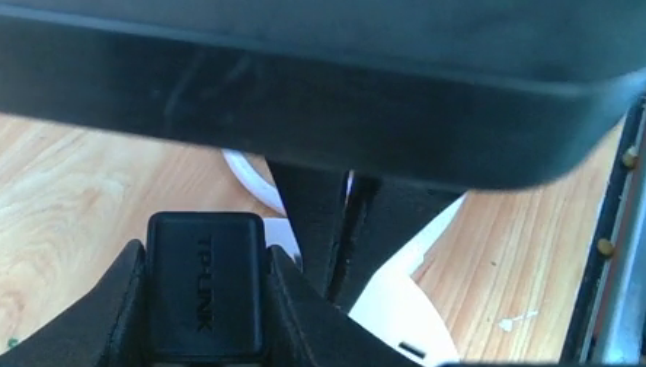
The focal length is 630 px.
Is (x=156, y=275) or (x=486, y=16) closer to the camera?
(x=486, y=16)

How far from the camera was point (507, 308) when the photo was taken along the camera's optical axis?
23.3cm

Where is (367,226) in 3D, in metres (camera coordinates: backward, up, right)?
(-0.132, -0.009, 0.008)

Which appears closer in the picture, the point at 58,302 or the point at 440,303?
the point at 58,302

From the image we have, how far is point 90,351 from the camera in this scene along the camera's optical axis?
81 mm

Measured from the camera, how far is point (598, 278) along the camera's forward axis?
0.826 ft

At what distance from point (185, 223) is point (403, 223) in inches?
1.80

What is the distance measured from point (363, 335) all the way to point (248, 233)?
0.047 m

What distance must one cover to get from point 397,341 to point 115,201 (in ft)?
0.371

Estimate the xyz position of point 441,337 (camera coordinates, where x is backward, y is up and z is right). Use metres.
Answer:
(-0.190, -0.044, 0.033)

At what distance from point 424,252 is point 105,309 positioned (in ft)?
0.479

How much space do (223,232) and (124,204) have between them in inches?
4.20

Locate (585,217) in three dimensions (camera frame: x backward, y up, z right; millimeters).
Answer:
(-265, -13, 101)

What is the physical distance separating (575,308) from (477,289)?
35 millimetres

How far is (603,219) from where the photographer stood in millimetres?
269

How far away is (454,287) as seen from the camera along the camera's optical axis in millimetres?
233

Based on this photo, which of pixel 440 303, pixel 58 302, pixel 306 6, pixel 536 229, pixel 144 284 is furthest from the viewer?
pixel 536 229

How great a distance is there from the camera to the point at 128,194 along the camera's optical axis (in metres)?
0.230

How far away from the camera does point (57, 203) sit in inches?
8.75

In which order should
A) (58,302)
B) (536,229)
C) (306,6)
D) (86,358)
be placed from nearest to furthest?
(306,6) → (86,358) → (58,302) → (536,229)

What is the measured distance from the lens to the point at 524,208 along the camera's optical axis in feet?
0.860

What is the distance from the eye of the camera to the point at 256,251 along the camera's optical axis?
0.133 meters

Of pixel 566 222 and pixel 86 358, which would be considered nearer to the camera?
pixel 86 358
